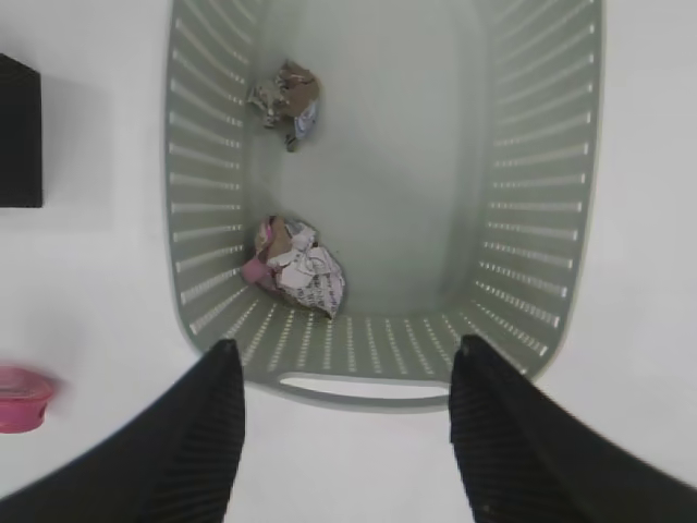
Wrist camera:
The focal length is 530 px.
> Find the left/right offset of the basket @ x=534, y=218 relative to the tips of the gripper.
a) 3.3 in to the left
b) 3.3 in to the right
b)
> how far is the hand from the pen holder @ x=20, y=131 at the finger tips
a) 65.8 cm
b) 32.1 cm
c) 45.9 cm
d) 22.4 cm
d)
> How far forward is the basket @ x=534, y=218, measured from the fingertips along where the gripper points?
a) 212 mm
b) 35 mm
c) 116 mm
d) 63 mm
c)
